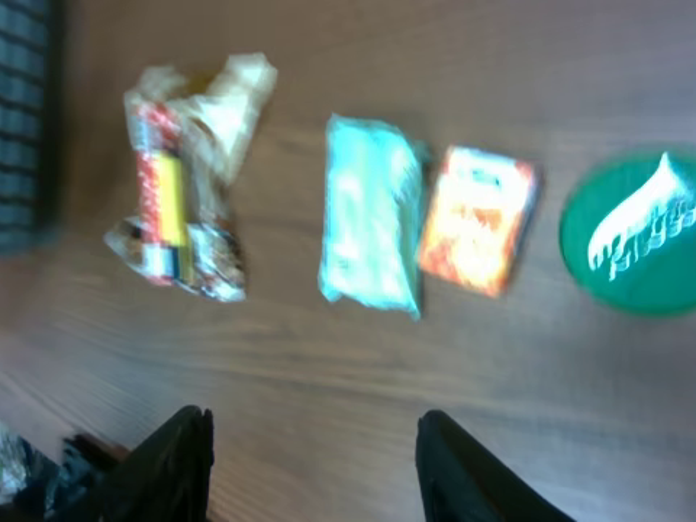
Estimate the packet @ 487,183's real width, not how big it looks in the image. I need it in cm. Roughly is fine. About 6 centimetres across.
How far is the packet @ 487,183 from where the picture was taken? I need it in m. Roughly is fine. About 0.28 metres from the camera.
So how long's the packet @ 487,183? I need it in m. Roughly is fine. It's about 0.08 metres long.
